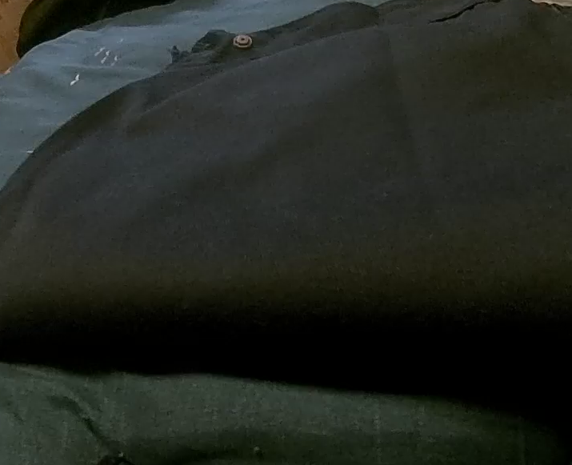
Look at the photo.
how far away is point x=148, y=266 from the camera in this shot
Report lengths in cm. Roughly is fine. 12
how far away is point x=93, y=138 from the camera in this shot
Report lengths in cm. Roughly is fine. 21
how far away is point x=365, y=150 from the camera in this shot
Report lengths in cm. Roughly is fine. 13
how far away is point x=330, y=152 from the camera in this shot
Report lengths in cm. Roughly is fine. 14
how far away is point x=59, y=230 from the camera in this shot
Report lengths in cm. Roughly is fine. 15
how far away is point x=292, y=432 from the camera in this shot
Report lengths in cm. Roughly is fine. 9
